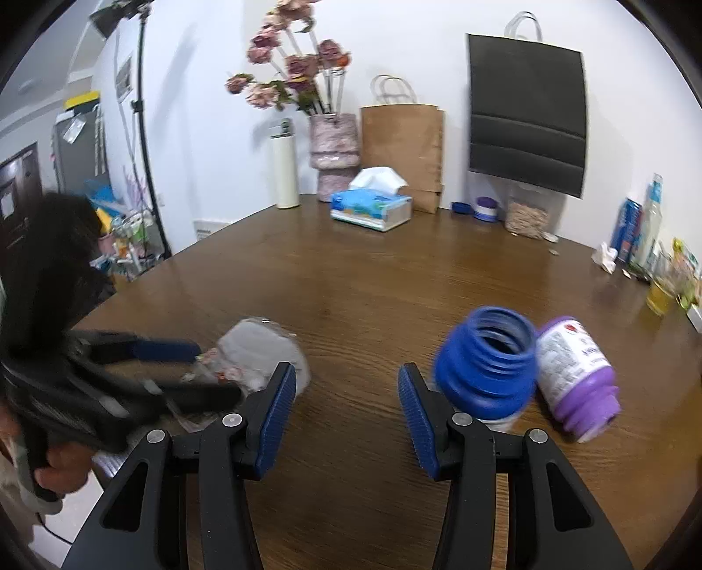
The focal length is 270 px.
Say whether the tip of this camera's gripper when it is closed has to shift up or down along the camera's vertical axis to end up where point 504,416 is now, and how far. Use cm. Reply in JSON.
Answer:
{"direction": "down", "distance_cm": 2.3}

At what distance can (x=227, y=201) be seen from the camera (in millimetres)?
1009

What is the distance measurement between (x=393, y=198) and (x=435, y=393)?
1.473 feet

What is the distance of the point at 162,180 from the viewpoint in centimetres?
115.5

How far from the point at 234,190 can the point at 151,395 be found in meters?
1.06

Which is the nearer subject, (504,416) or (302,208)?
(504,416)

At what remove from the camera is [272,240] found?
473 millimetres

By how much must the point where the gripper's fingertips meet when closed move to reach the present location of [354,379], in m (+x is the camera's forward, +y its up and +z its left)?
(0.089, -0.032, -0.005)

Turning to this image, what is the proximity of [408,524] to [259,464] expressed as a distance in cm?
12.3

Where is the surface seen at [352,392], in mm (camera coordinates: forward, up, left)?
(207, -76, -4)

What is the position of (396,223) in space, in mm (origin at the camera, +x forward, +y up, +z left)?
(503, 143, -96)

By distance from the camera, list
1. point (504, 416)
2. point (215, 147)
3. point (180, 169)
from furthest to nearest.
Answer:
point (180, 169)
point (215, 147)
point (504, 416)

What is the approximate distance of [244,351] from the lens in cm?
16.8

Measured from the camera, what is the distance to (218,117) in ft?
2.60

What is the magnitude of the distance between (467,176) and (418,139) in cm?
15.5

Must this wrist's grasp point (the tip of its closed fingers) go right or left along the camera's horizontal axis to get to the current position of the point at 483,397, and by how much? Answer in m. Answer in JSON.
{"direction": "right", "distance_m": 0.065}

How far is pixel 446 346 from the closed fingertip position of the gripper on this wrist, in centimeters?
5.4

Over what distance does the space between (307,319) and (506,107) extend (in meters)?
0.52

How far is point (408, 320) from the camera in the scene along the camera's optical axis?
279mm

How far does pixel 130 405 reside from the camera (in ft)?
0.24

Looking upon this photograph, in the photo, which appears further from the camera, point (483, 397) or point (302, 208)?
point (302, 208)

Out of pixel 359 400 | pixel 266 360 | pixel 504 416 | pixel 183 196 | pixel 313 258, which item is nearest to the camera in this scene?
pixel 504 416

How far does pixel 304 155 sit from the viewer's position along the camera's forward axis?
2.435 ft

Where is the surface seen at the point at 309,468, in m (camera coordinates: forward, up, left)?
(0.154, -0.115, 0.025)

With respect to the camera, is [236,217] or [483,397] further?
[236,217]

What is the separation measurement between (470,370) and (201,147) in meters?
1.25

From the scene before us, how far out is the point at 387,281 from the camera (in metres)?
0.34
